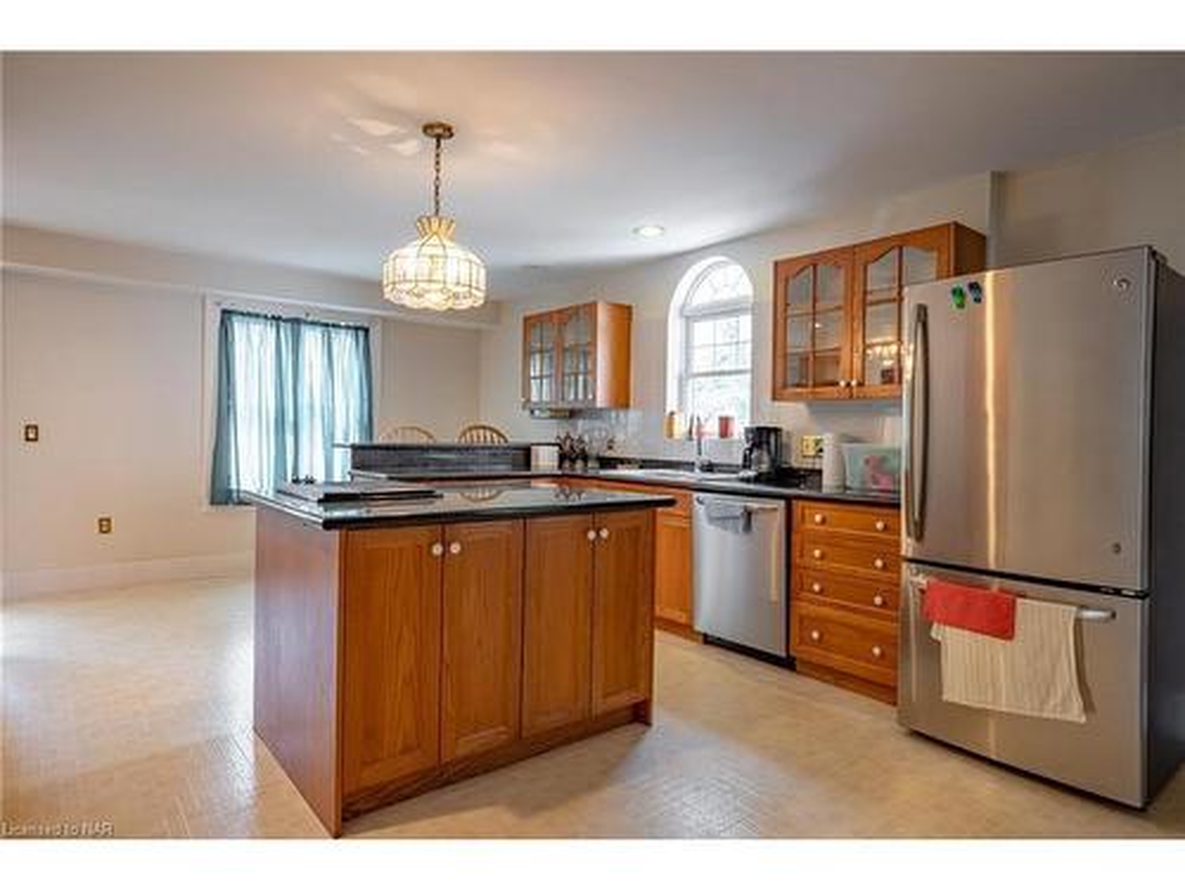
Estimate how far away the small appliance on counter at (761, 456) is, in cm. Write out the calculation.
Endpoints: (761, 425), (761, 480)
Physical size ≈ 32.2 cm
Size in pixels = 480 − 425 = 55 px
Focal length ≈ 720 px
Depth = focal length × physical size / size in pixels = 720 × 32.2 / 55 = 421.5 cm
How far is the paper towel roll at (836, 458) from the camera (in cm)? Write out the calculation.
Endpoints: (836, 432), (831, 491)
Physical size ≈ 30.2 cm
Size in pixels = √((836 − 831)² + (491 − 432)²) = 59 px
Depth = focal length × physical size / size in pixels = 720 × 30.2 / 59 = 368.5 cm
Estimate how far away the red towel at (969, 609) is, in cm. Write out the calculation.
Endpoints: (923, 598), (1016, 618)
Physical size ≈ 33.0 cm
Size in pixels = √((1016 − 923)² + (618 − 598)²) = 95 px
Depth = focal length × physical size / size in pixels = 720 × 33.0 / 95 = 250.1 cm
